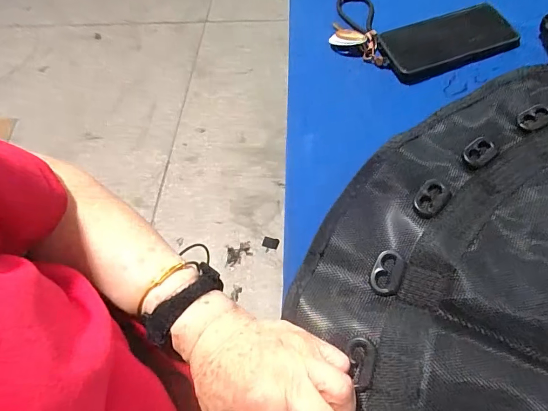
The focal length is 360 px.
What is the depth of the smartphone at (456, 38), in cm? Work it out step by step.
Opposite edges: (388, 65), (510, 24)
Actual size parallel to the image plane ≈ 15.8 cm
Size in the image = √((510 − 388)² + (65 − 24)²) = 129 px
Depth = focal length × actual size / size in the image = 360 × 15.8 / 129 = 44.1 cm
